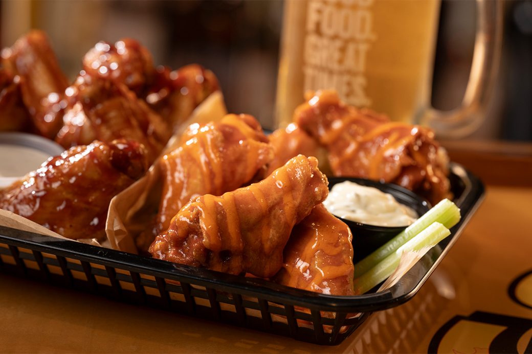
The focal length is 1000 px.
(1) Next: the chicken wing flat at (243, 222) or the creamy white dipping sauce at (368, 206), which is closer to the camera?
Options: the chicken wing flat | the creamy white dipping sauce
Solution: the chicken wing flat
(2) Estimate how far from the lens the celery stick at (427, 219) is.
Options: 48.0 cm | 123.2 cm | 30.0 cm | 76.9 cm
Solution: 48.0 cm
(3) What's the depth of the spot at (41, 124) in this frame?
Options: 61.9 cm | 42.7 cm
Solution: 61.9 cm
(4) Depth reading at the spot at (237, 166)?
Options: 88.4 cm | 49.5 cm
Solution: 49.5 cm
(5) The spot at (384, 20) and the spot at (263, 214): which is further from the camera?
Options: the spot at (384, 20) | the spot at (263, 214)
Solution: the spot at (384, 20)
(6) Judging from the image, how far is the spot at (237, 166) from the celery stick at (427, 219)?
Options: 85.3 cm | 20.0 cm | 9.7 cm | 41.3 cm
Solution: 9.7 cm
